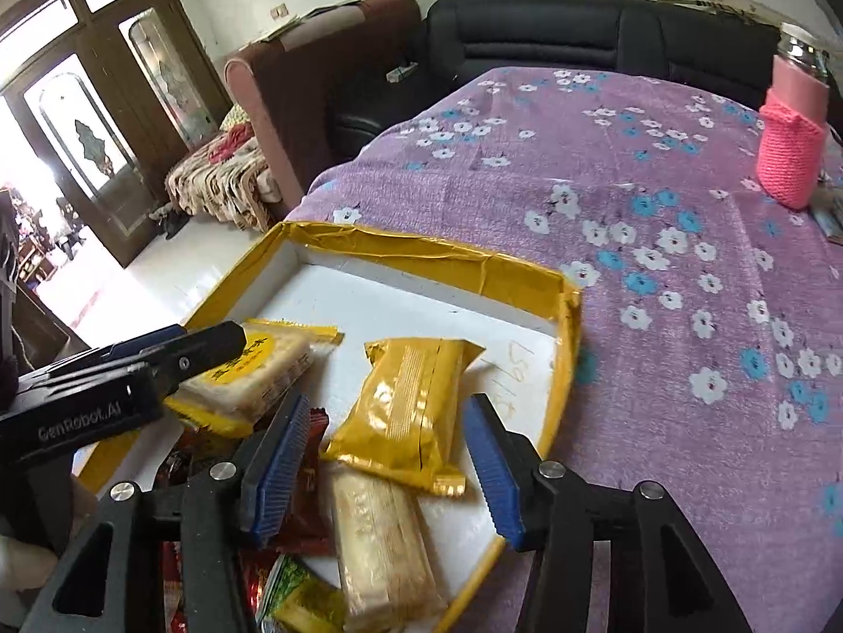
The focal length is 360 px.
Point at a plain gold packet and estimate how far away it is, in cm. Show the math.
Pixel: (410, 403)
Opposite edges: (392, 483), (410, 337)
Apparent size = √((410 - 392)² + (483 - 337)²) = 147 px
Actual size ≈ 7.0 cm
Distance from the camera = focal length · actual size / apparent size = 360 · 7.0 / 147 = 17.1 cm
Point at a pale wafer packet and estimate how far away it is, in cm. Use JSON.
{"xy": [381, 544], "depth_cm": 13.1}
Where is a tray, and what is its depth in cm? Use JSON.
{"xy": [422, 251], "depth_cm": 21.4}
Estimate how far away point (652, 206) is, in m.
0.21
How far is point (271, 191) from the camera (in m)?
1.45
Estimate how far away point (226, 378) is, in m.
0.18
